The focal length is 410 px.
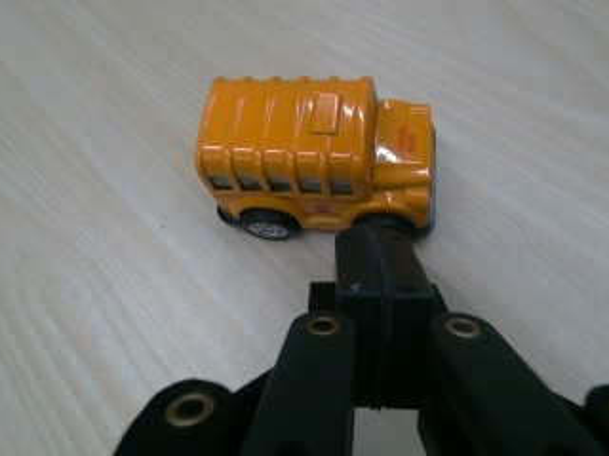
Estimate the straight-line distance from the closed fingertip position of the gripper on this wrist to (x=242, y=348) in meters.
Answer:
0.04

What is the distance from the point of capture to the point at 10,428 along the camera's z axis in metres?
0.12

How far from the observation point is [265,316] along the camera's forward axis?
12.2 cm

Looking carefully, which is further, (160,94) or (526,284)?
(160,94)

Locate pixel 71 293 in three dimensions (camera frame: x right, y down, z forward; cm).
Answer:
(-7.5, 2.1, 13.6)

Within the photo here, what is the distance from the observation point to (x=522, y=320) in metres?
0.11

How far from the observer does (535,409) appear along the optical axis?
0.166 feet

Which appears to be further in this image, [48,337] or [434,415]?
[48,337]

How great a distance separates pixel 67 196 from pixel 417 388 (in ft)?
0.44

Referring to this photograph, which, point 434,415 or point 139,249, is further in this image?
point 139,249

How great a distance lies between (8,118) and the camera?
0.549 ft

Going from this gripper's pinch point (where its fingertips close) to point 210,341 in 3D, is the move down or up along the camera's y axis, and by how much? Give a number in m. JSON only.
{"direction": "down", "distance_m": 0.025}

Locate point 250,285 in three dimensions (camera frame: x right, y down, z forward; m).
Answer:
(-0.016, 0.018, 0.126)

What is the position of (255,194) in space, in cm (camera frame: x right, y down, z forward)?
(-1.3, -0.9, 11.5)

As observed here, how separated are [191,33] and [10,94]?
0.08 m

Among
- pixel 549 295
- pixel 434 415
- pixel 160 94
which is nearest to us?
pixel 434 415

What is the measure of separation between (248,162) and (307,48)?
0.07 meters

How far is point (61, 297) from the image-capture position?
0.445 ft

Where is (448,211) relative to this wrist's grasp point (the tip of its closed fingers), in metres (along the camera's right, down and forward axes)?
(0.029, -0.014, 0.013)

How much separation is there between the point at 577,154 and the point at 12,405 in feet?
0.61

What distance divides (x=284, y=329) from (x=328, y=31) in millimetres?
113

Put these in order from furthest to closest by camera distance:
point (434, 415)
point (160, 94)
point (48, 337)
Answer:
point (160, 94)
point (48, 337)
point (434, 415)

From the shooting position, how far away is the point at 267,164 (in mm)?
105

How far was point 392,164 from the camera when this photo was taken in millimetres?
109

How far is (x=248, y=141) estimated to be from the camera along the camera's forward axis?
10.5cm

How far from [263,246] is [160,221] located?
3.7 centimetres

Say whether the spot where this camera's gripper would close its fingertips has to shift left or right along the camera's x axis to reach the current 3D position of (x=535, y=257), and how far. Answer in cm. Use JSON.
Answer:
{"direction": "right", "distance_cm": 5.2}
